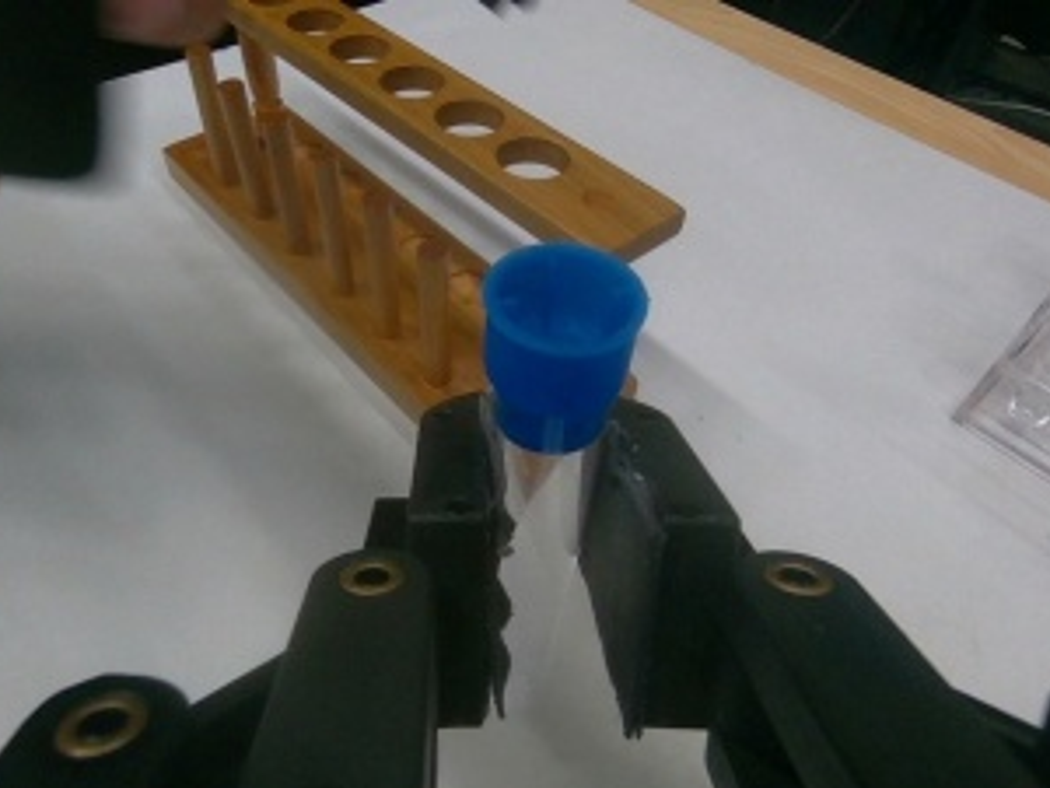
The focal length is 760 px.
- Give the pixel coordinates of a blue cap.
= (565, 348)
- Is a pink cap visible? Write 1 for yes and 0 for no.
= 0
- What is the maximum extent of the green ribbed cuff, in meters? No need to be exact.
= Can't see any green ribbed cuff.
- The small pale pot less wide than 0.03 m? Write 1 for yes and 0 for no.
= Not found.
